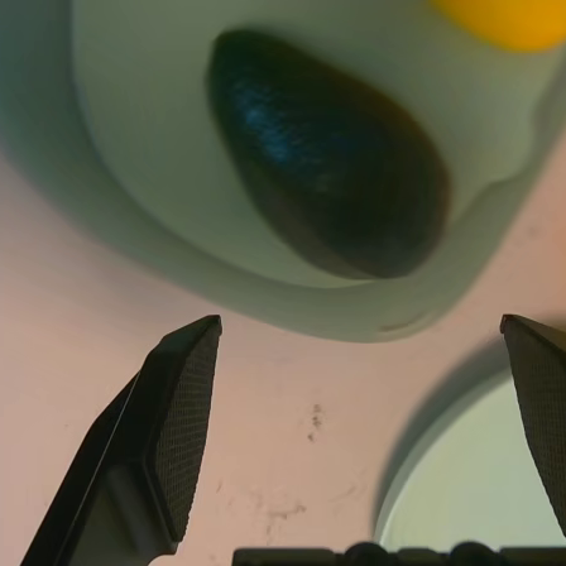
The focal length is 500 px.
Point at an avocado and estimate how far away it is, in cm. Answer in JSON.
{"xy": [327, 153], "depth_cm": 18.2}
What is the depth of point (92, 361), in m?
0.19
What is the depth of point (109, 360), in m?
0.20
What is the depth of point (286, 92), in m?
0.18
